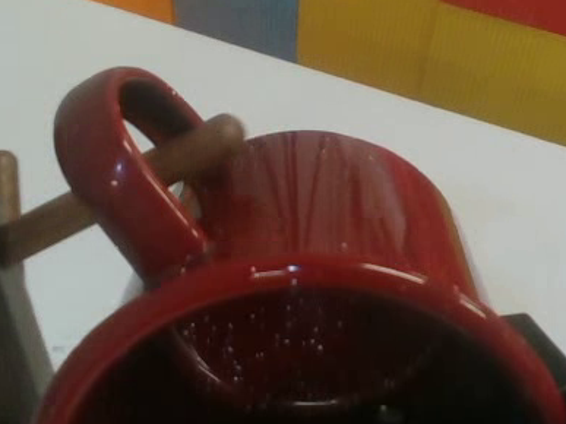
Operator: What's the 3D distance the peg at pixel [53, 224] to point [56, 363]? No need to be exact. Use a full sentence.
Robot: Point [56, 363] lies at a distance from the peg at pixel [53, 224] of about 12 in.
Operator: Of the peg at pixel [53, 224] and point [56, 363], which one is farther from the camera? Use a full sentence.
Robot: Of point [56, 363] and the peg at pixel [53, 224], the more remote from the camera is point [56, 363].
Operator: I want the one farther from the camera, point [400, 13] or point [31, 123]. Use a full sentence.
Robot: Checking point [400, 13] against point [31, 123], the farther from the camera turns out to be point [400, 13].
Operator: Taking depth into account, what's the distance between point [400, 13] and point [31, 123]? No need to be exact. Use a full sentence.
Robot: The Euclidean distance from point [400, 13] to point [31, 123] measures 18 in.
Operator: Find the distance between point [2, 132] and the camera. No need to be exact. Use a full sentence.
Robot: Measured from the camera, point [2, 132] is 24 in away.
